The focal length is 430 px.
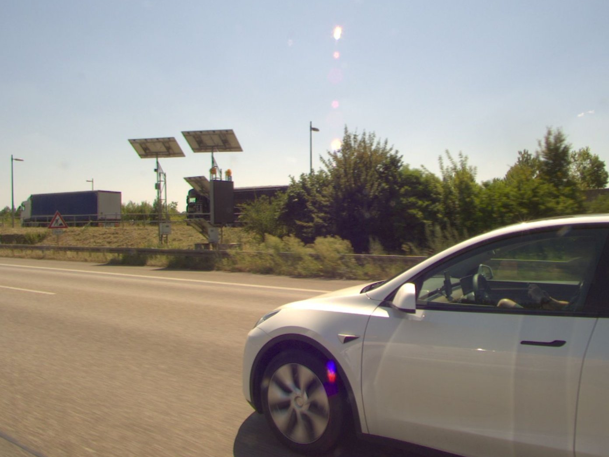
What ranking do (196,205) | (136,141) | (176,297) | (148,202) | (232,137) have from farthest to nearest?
1. (148,202)
2. (196,205)
3. (136,141)
4. (232,137)
5. (176,297)

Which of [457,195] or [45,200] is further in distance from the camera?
[45,200]

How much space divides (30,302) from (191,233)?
61.1 feet

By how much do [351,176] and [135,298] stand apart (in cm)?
1077

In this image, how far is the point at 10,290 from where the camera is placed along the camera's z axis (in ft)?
39.1

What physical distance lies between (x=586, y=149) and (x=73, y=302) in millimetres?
66801

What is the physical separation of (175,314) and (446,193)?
13.3 m

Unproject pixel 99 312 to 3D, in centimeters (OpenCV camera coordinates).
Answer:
(-398, 156, 861)

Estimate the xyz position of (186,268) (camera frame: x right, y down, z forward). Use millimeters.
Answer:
(-4995, 1656, 18650)

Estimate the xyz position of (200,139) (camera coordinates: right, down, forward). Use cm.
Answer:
(-518, -428, 2189)

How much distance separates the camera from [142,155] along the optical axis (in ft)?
83.2

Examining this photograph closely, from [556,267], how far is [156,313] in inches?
297

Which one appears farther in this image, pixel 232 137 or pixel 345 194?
pixel 232 137

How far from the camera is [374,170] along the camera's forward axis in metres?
20.2

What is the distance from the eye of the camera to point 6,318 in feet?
26.5

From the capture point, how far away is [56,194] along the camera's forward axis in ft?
164

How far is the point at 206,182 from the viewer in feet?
72.1

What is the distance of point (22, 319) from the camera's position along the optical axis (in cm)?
792

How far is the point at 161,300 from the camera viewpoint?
32.6ft

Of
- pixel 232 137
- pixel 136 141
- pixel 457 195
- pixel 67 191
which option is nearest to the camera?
pixel 457 195

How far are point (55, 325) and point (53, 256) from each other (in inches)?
823

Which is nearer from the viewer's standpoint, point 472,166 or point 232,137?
point 472,166

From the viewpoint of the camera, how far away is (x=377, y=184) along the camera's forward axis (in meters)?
19.1
